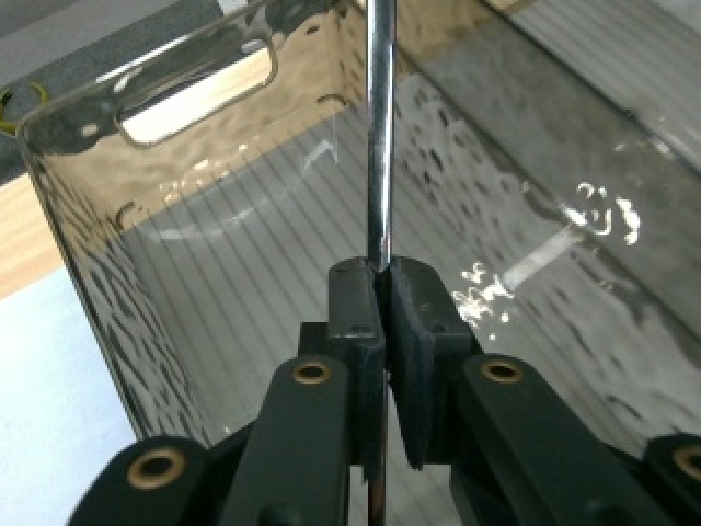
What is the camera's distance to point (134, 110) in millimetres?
225

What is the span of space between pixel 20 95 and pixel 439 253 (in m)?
1.534

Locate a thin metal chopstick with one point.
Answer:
(377, 132)

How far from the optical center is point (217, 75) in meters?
0.235

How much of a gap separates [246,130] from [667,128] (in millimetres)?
231

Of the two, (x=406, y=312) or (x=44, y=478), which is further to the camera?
(x=44, y=478)

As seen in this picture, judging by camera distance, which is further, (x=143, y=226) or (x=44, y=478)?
(x=143, y=226)

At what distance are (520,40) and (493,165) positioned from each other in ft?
0.217

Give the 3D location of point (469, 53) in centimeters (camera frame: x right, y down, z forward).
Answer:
(5.8, -10.2, 23.2)

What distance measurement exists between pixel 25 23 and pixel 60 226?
67.99 inches

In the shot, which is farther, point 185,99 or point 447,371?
point 185,99

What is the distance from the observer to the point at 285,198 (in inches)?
10.08

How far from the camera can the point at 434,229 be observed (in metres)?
0.241

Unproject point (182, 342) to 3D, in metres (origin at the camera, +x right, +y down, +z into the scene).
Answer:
(-0.081, 0.038, 0.227)

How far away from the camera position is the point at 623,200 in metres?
0.193

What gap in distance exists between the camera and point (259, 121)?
0.894 ft

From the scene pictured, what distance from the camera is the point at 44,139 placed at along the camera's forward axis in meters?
0.209

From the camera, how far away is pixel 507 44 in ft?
0.675
